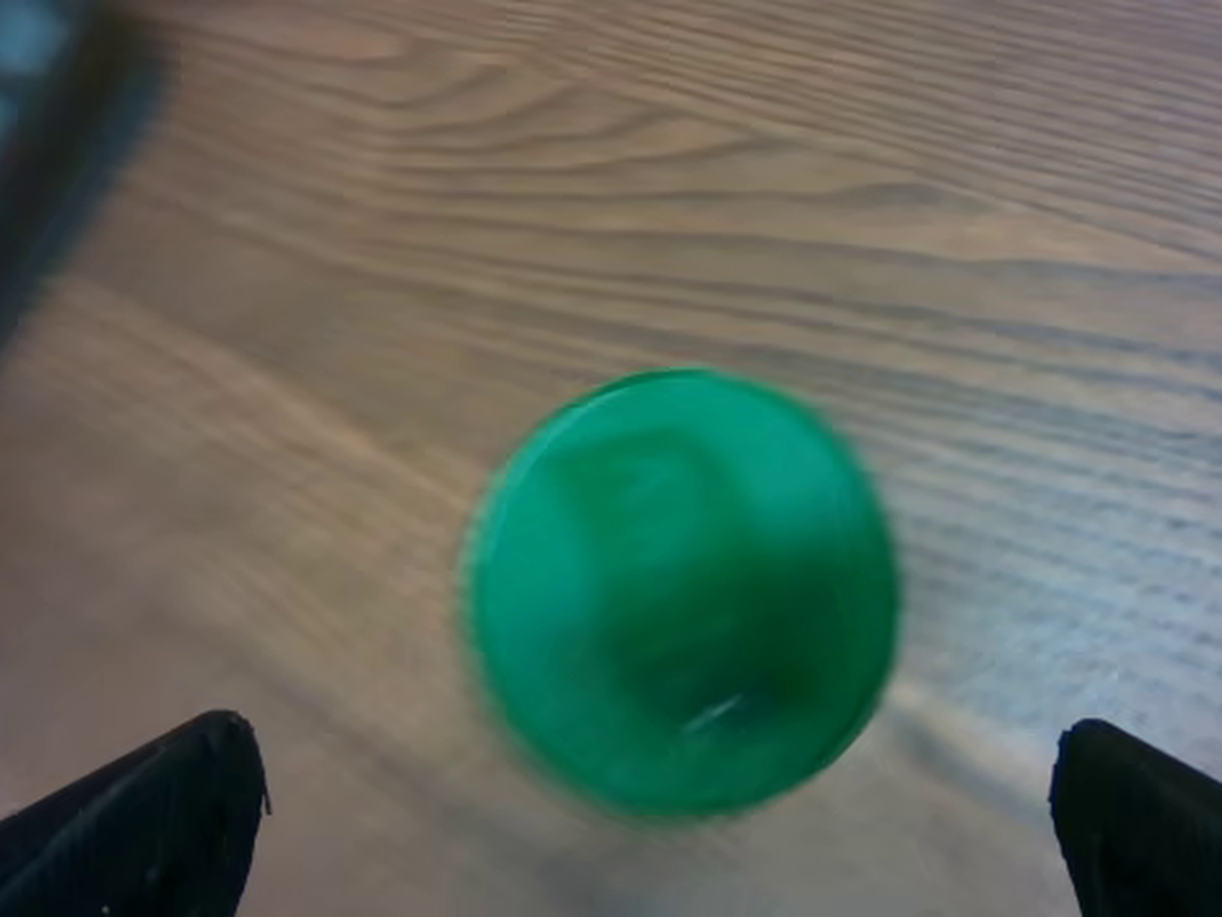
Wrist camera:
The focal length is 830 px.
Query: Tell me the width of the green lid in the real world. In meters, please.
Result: 0.062 metres
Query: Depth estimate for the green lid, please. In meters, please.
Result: 0.119 metres
